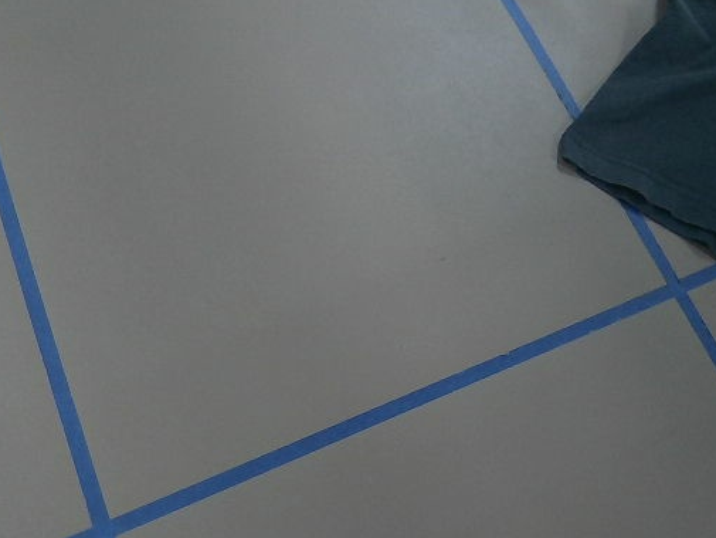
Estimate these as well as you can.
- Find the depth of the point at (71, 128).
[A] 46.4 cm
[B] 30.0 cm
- [A] 46.4 cm
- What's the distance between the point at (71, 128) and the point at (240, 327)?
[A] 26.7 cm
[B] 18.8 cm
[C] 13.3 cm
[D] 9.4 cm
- [B] 18.8 cm
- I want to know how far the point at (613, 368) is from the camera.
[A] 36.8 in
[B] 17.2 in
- [B] 17.2 in
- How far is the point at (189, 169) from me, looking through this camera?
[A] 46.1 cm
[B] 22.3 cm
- [A] 46.1 cm
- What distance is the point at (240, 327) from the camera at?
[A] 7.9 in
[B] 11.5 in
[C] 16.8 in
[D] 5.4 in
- [C] 16.8 in
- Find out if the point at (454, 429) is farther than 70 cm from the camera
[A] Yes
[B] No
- [B] No
